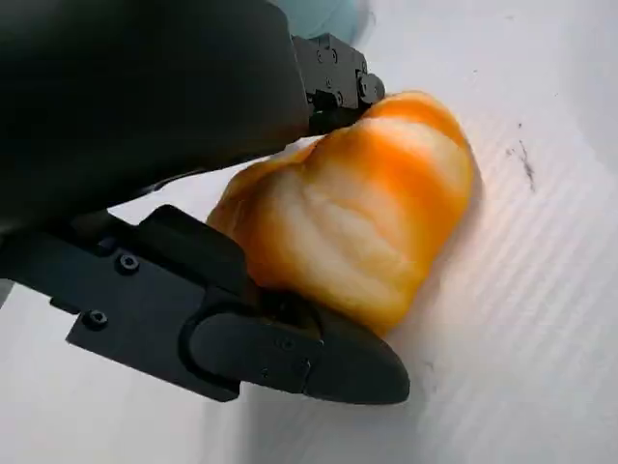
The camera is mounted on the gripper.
- Please tell me the depth of the bread near x=362, y=208 as seen from the camera. Answer in cm. Tell me briefly.
- The bread near x=362, y=208 lies at roughly 10.4 cm from the camera.
- I'd like to know the distance between the bread near x=362, y=208 and the surface at x=345, y=217. Answer in cm. Tell me briefly.
- The distance separating the bread near x=362, y=208 and the surface at x=345, y=217 is roughly 0.5 cm.
- What's the range from the camera to the surface at x=437, y=339? Answer in cm. Tell me briefly.
- The depth of the surface at x=437, y=339 is 11.4 cm.
- What is the distance between the camera and the surface at x=591, y=396? Answer in cm. Tell me briefly.
- Looking through the camera, the surface at x=591, y=396 is about 8.5 cm away.
